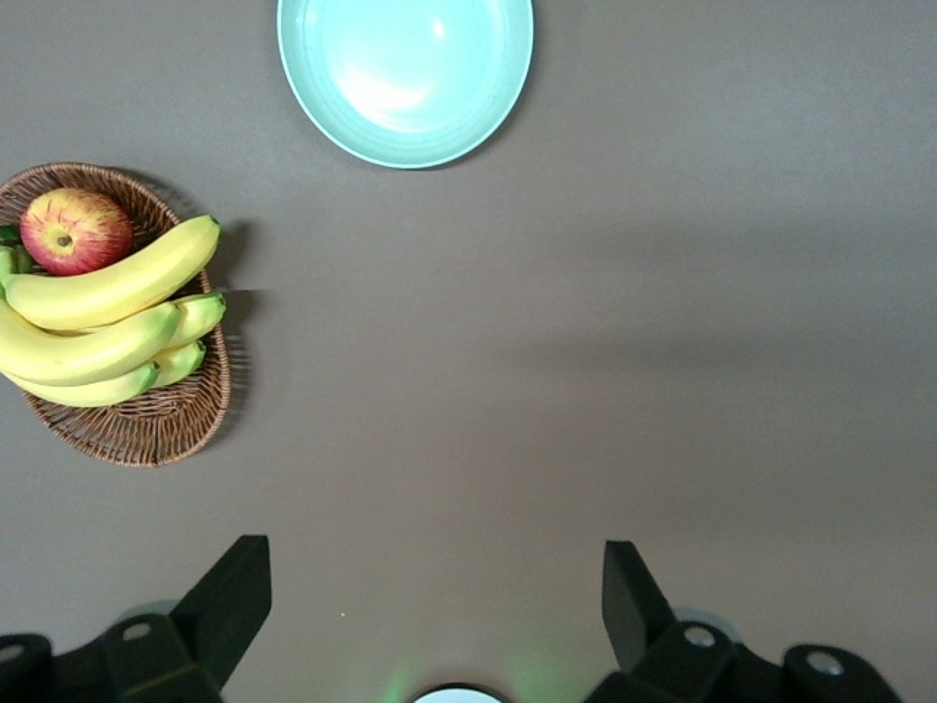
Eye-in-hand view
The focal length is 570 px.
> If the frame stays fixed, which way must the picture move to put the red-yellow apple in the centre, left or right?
right
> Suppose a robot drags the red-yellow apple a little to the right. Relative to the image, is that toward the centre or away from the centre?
toward the centre
